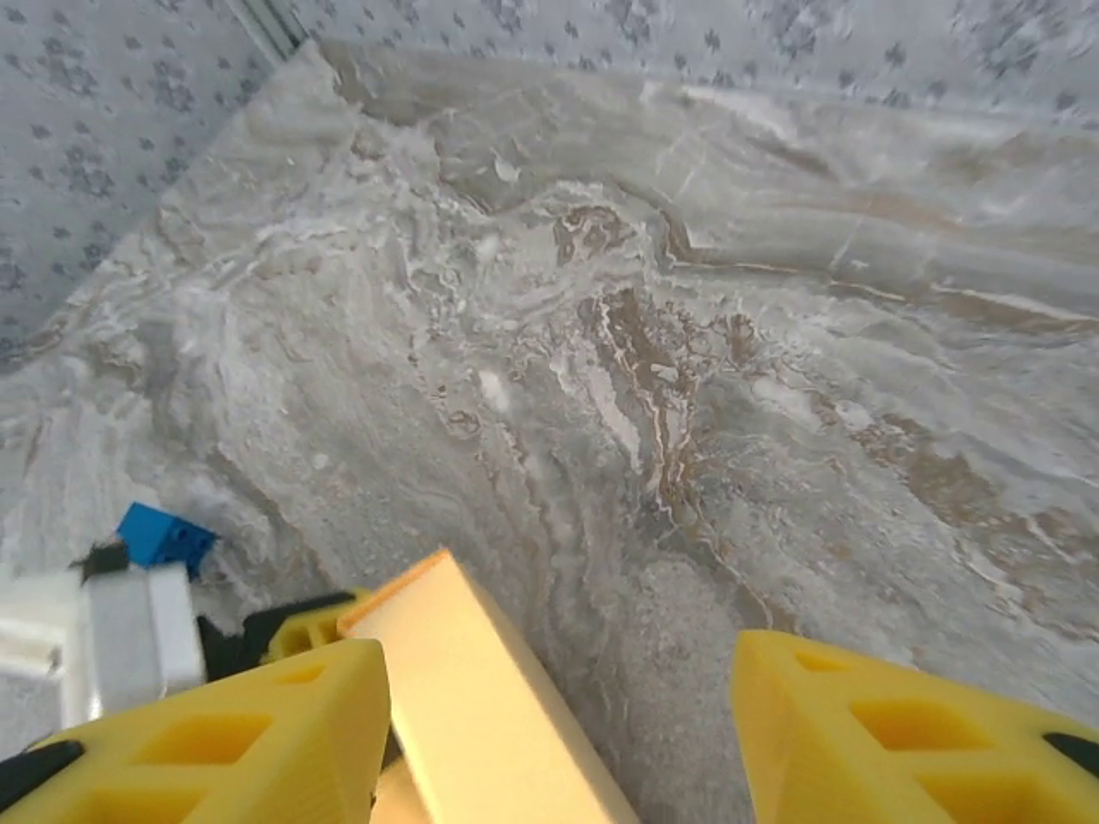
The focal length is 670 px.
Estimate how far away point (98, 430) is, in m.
0.48
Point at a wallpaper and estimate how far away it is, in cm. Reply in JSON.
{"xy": [115, 86], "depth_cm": 60.8}
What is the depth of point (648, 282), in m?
0.38
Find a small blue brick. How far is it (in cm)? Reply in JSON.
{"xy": [158, 536], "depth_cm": 36.8}
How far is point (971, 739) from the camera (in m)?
0.06
